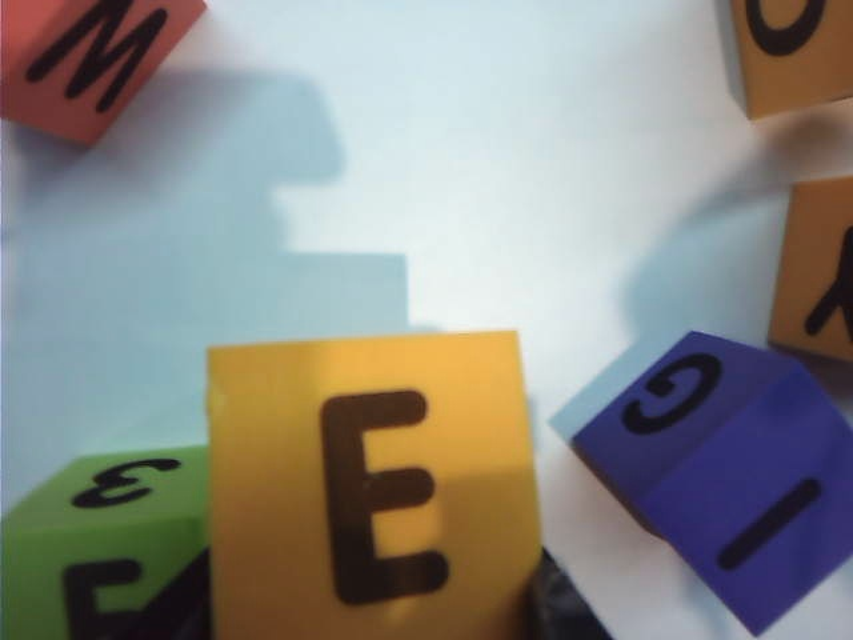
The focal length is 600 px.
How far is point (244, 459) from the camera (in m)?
0.09
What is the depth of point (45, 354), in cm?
17.4
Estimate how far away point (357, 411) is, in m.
0.09
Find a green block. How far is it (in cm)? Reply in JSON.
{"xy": [101, 536], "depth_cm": 13.2}
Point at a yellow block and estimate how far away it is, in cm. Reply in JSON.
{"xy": [795, 43], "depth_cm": 15.7}
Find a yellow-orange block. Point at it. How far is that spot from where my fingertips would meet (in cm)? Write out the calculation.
Where the fingertips would meet: pixel (378, 564), depth: about 9.5 cm
Yellow-orange block: pixel (375, 514), depth: about 8.9 cm
Forward = object depth - fingertip depth = 8.9 - 9.5 = -0.6 cm
Right of the fingertips: about 0.0 cm
Down from the fingertips: about -1.0 cm
Distance = sqrt(forward^2 + right^2 + down^2) = sqrt((-0.6)^2 + 0.0^2 + (-1.0)^2) = 1.2 cm
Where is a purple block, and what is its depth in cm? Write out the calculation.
Pixel: (724, 447)
Edge pixels: (665, 538), (824, 394)
Apparent span = sqrt((824 - 665)^2 + (538 - 394)^2) = 215 px
Physical span: about 5.1 cm
Depth = focal length * physical span / apparent span = 600 * 5.1 / 215 = 14.2 cm
